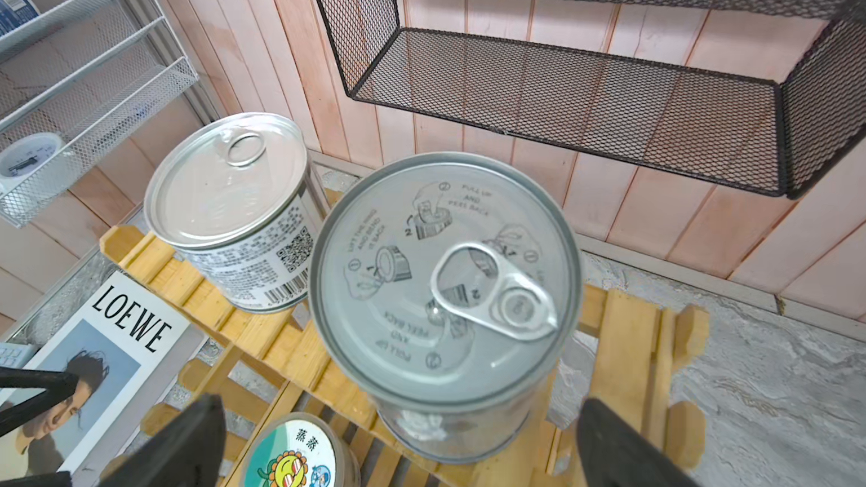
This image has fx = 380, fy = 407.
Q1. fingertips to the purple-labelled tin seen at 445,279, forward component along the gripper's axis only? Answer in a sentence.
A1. Only counting the approach direction, the purple-labelled tin seen at 445,279 is forward of the fingertip plane by 2.6 centimetres.

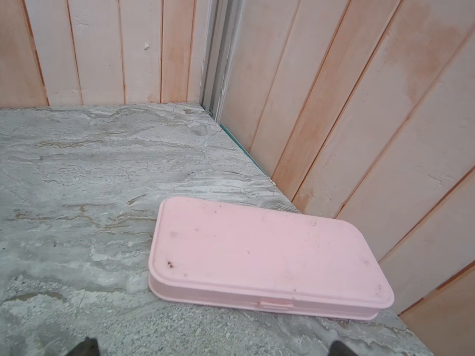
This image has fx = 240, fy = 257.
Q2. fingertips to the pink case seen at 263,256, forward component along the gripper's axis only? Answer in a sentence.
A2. Only counting the approach direction, the pink case seen at 263,256 is forward of the fingertip plane by 10.8 centimetres.

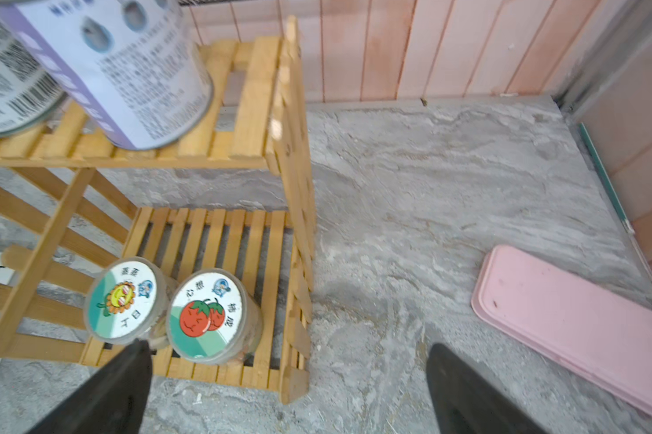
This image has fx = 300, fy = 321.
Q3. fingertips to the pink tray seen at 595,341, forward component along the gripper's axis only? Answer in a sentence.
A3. Only counting the approach direction, the pink tray seen at 595,341 is forward of the fingertip plane by 14.9 centimetres.

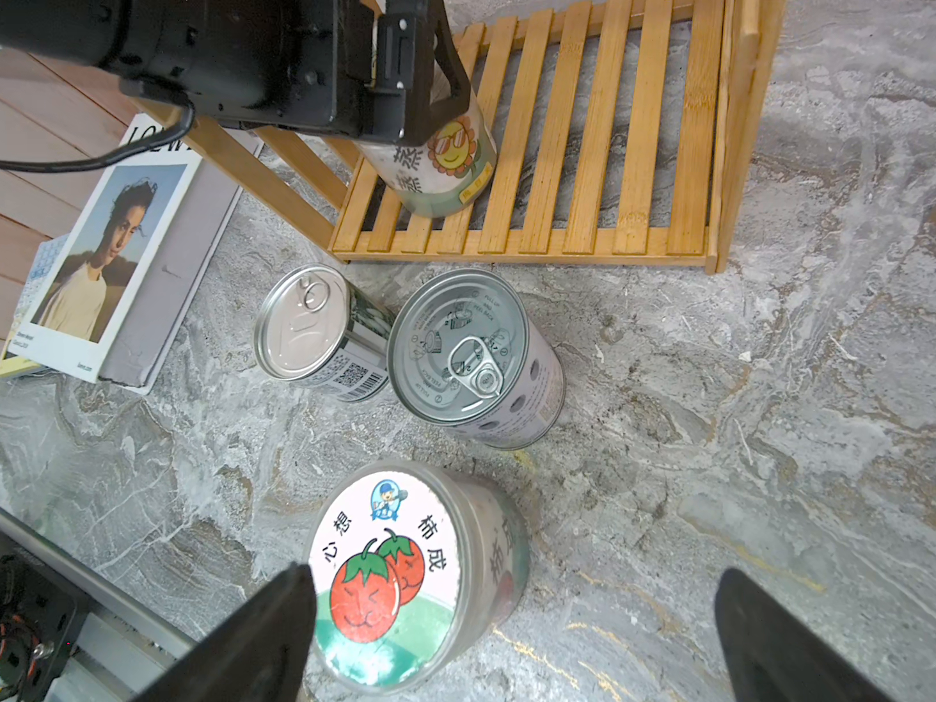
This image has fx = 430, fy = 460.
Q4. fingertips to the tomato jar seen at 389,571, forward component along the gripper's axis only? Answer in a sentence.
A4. Only counting the approach direction, the tomato jar seen at 389,571 is forward of the fingertip plane by 5.8 centimetres.

